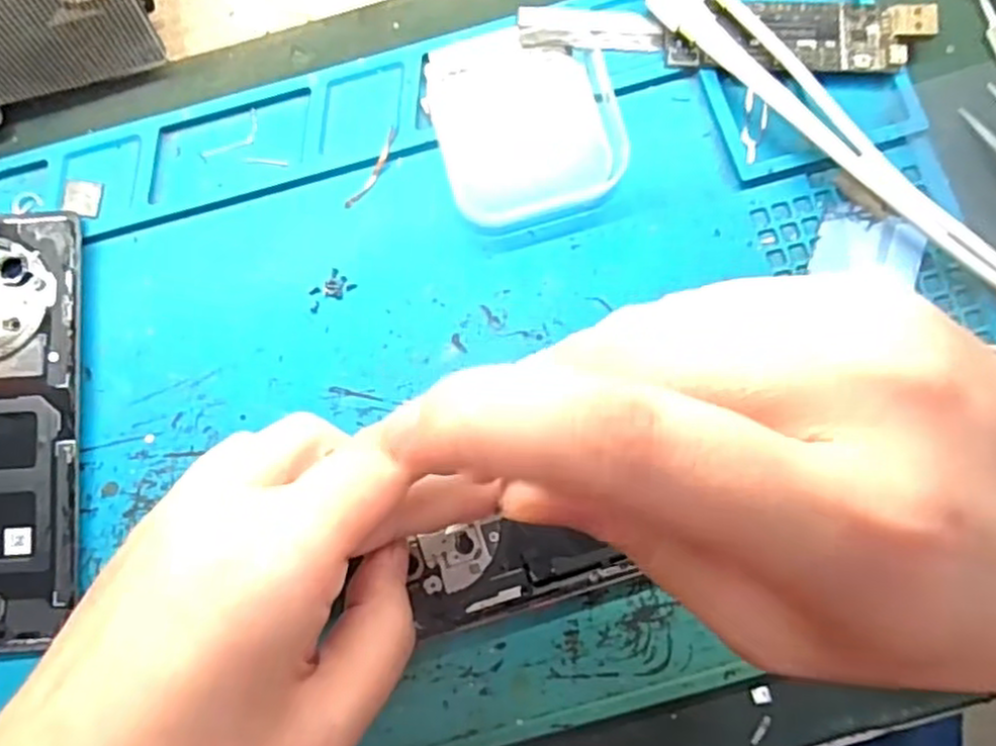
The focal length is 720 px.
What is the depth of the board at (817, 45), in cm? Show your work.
Edges: (666, 36), (930, 40)
Actual size ≈ 9.6 cm
Apparent size = √((930 - 666)² + (40 - 36)²) = 264 px
Distance = focal length · actual size / apparent size = 720 · 9.6 / 264 = 26.2 cm
